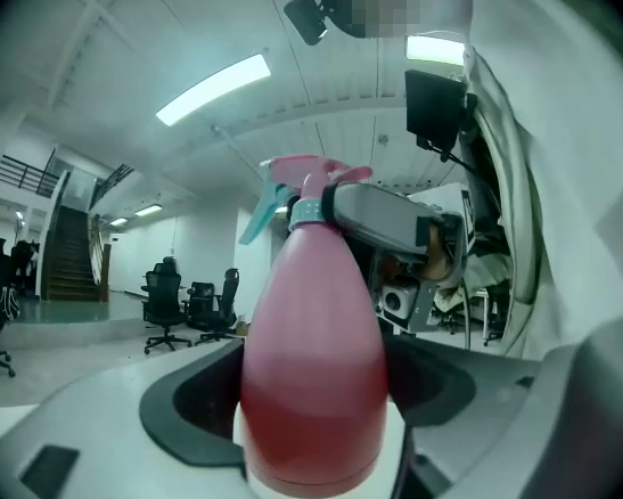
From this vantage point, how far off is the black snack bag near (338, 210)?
Not in the image.
